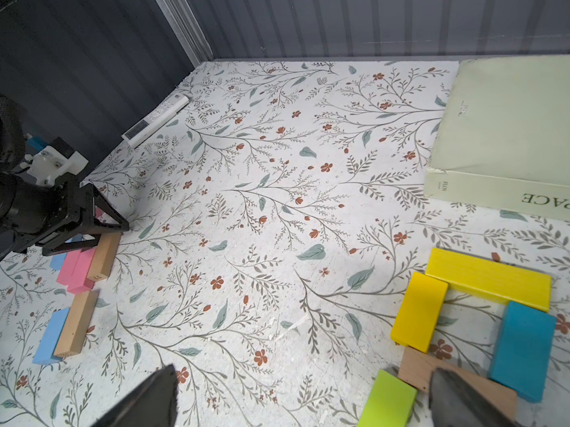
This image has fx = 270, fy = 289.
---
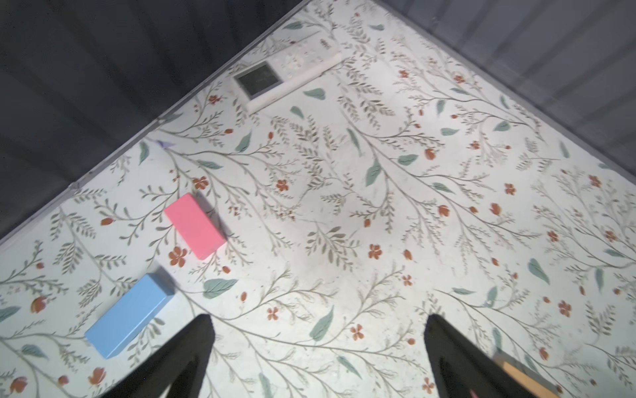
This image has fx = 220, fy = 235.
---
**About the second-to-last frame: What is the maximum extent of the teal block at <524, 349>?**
My estimate is 5.8 centimeters.

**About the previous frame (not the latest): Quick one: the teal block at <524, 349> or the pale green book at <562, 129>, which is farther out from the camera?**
The pale green book is deeper.

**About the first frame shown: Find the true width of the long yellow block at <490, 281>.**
3.1 centimeters

